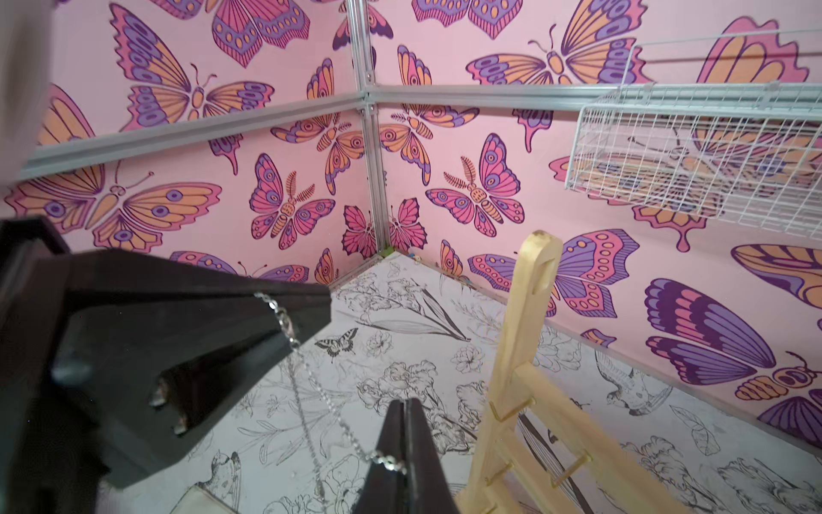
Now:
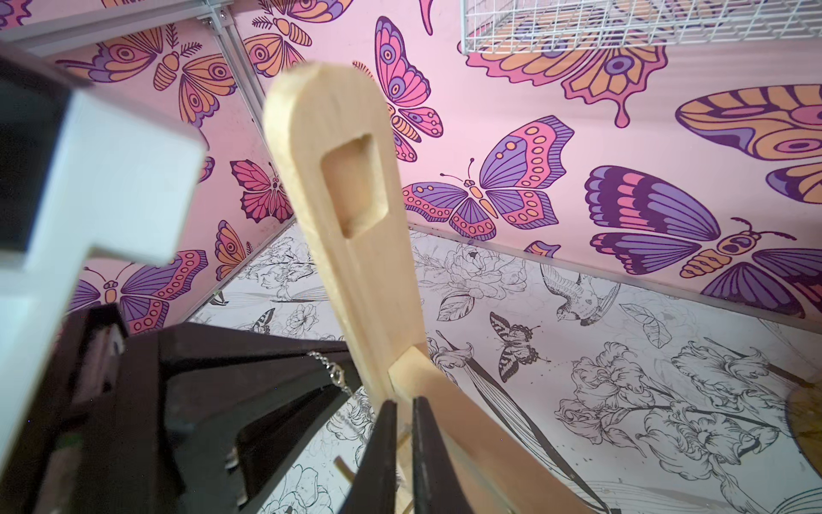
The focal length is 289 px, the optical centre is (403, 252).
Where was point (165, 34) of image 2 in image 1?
[333, 116]
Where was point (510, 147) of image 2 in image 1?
[581, 245]
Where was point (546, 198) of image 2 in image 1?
[607, 293]
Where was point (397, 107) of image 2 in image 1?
[489, 194]
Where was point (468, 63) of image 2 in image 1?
[555, 177]
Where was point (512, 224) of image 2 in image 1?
[572, 308]
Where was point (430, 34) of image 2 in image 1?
[529, 151]
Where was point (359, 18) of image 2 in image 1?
[475, 130]
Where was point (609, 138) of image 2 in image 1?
[670, 257]
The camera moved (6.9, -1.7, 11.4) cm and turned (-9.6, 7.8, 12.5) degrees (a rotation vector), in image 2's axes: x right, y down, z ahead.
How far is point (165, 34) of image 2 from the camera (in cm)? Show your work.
Same point in image 1: (333, 116)
Lens distortion: small, but non-square pixels can throw off triangulation
Estimated depth ≈ 47.0 cm
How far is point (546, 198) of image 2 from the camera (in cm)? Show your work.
Same point in image 1: (607, 293)
Lens distortion: small
Corrected for the turn = (607, 293) rotated by (9.6, -7.8, -12.5) degrees = (552, 206)
Shift in y = 206 - 198 = 8 px, too small to triangulate
Estimated depth ≈ 44.9 cm
